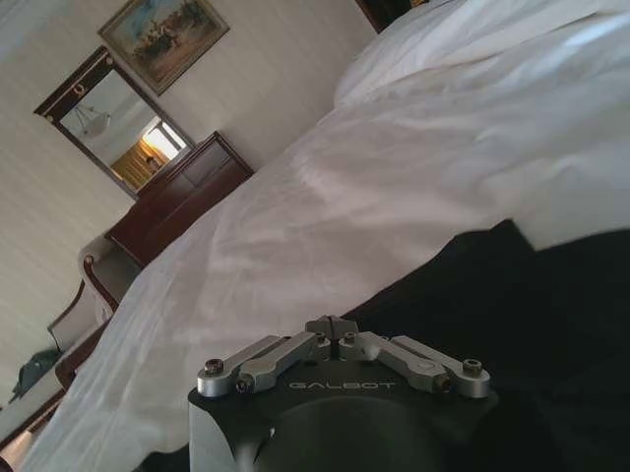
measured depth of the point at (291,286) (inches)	17.8
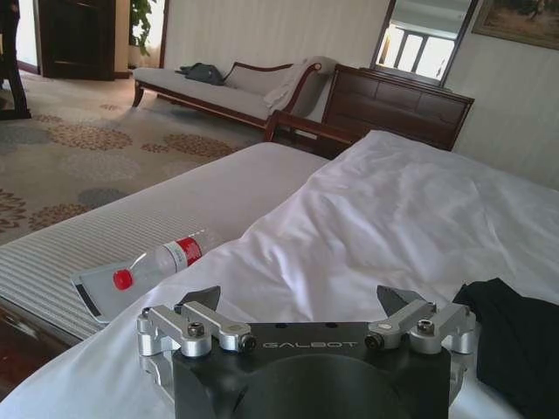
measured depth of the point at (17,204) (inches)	58.6
